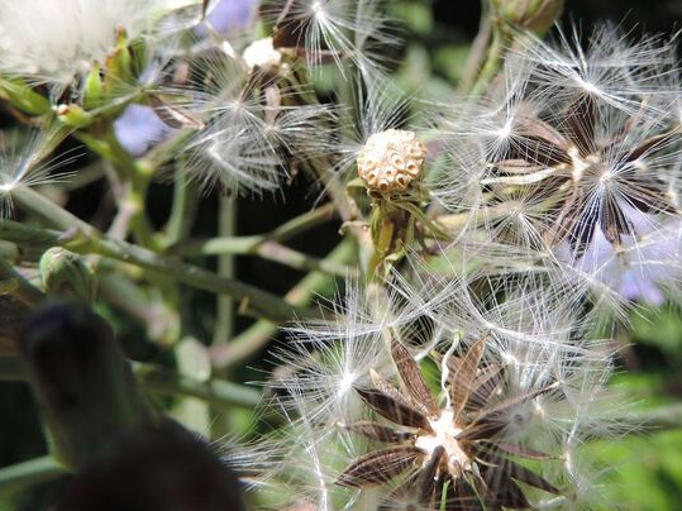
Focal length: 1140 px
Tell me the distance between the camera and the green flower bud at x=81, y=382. 0.068 metres
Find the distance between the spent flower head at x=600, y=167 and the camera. 0.104 metres
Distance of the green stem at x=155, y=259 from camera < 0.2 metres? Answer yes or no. yes
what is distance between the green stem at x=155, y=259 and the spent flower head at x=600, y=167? 0.042 metres
